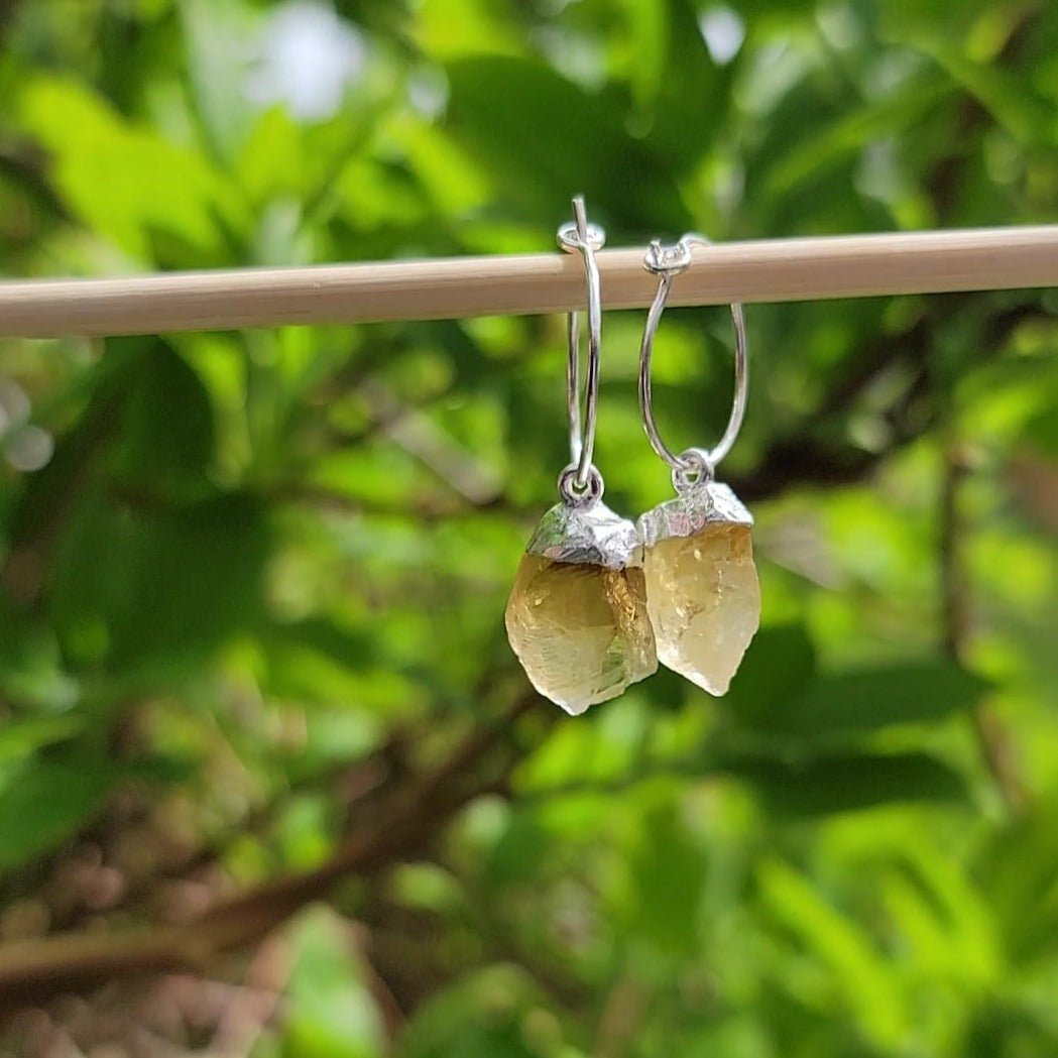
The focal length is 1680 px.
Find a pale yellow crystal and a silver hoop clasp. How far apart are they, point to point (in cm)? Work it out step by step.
Pale yellow crystal: at (703, 603), depth ≈ 12.3 cm
Silver hoop clasp: at (577, 434), depth ≈ 12.3 cm
Difference across the image ≈ 1.5 cm
Depth difference = 12.3 - 12.3 = 0.0 cm
Straight-line distance = √(difference across the image² + depth difference²) = √(1.5² + 0.0²) = 1.5 cm
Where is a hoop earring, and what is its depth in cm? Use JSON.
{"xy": [581, 549], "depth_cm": 12.0}
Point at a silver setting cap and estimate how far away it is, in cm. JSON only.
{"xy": [693, 512], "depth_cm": 12.2}
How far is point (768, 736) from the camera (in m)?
0.175
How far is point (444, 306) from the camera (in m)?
0.113
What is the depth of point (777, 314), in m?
0.171
